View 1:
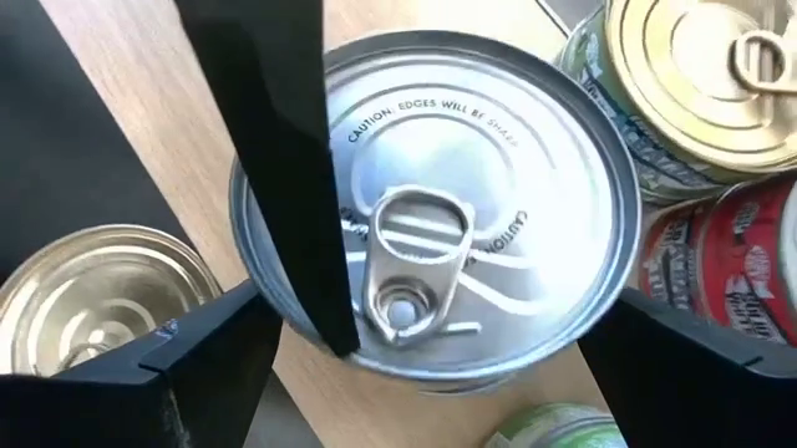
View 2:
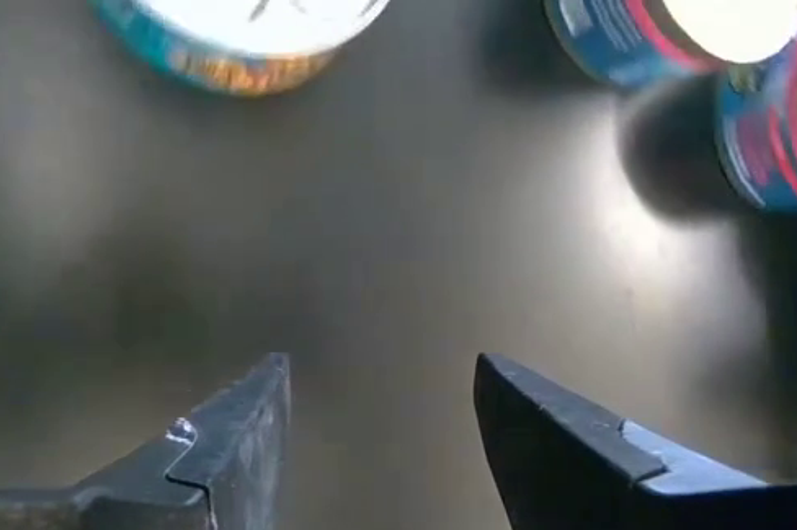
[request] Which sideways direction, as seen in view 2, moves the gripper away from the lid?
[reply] left
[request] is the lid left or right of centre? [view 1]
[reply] left
